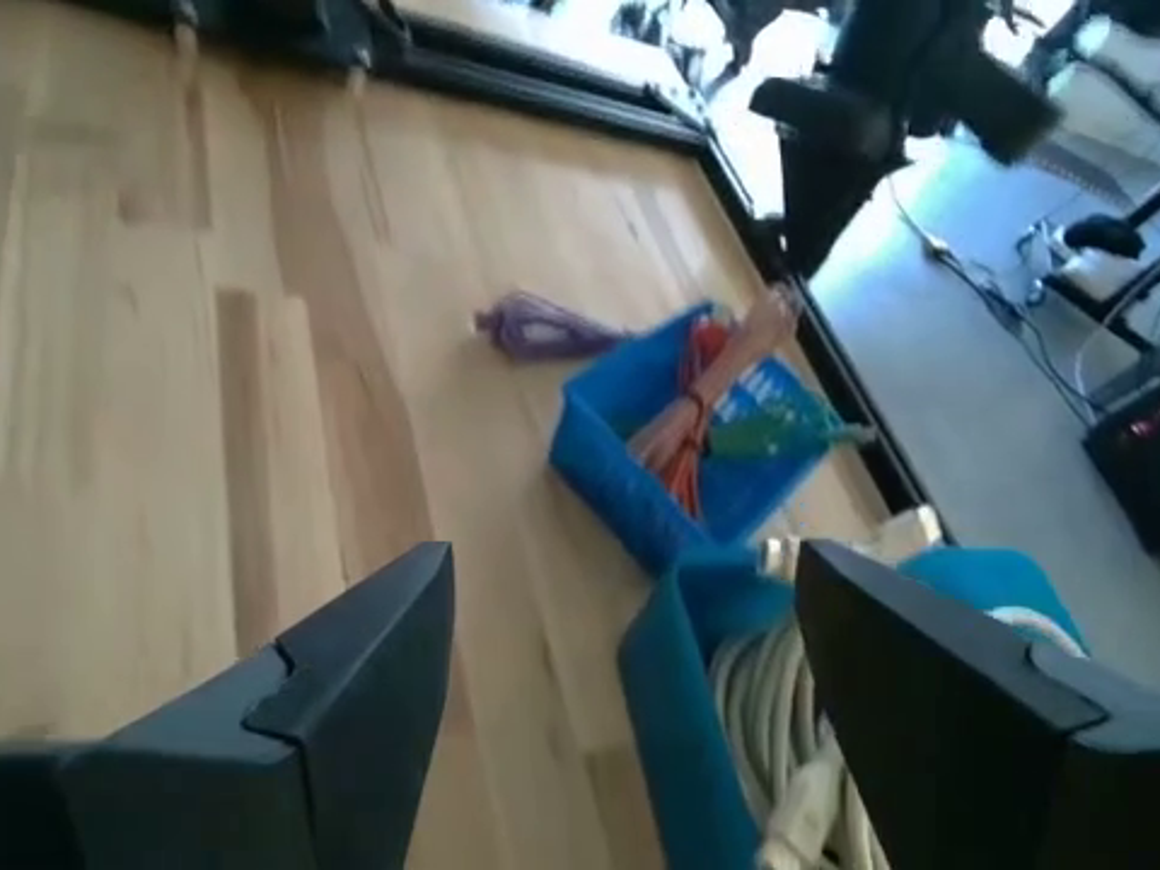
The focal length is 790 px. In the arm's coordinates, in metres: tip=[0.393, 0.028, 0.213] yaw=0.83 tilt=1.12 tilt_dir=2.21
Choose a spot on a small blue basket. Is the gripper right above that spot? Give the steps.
Small blue basket: pixel (619, 472)
Spot straight below the gripper: below the image
Error right in the image: about 0.087 m
Error up in the image: about 0.179 m
Image right, in the arm's axes = (cos(yaw), sin(yaw)) = (cos(0.83), sin(0.83)) = (0.675, 0.738)
Image up, in the arm's axes = (-sin(yaw), cos(yaw)) = (-0.738, 0.675)
Move = error right * image right + error up * image up = 0.087 * (0.675, 0.738) + 0.179 * (-0.738, 0.675) = (-0.073, 0.185) m
Goal = tip + move = (0.393, 0.028) + (-0.073, 0.185) = (0.320, 0.213) m
Distance to move = sqrt((-0.073)^2 + 0.185^2) = 0.199 m
Lined up (within 0.02 m)? 0.199 >= 0.02, so no
